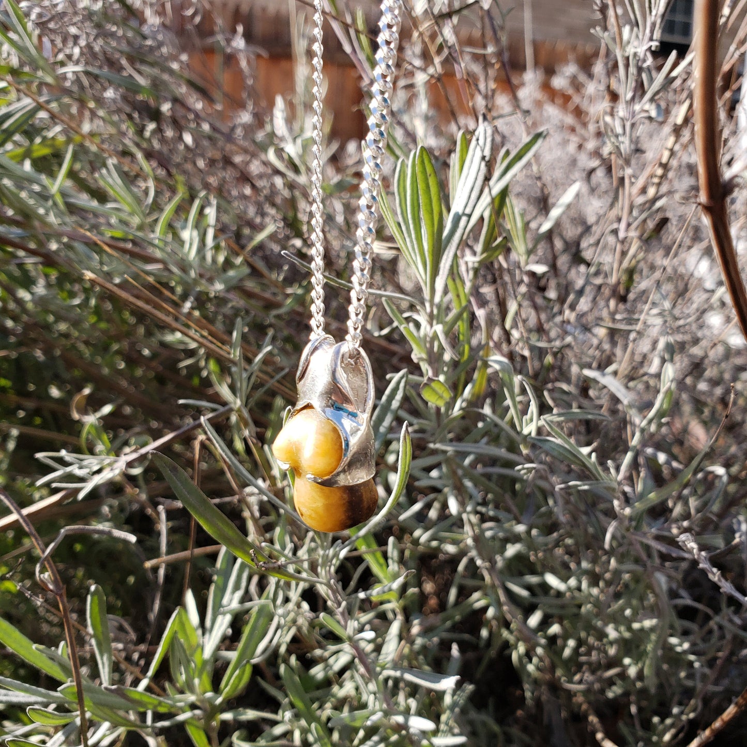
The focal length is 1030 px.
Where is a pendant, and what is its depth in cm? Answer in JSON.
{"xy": [332, 438], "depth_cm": 19.4}
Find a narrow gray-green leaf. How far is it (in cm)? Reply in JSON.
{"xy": [429, 213], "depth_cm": 21.6}
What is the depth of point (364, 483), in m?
0.201
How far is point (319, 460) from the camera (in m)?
0.193
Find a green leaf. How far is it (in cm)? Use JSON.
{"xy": [464, 201], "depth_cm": 22.3}
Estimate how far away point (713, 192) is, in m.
0.158
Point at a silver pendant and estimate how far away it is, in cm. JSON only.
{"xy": [340, 404], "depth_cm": 20.1}
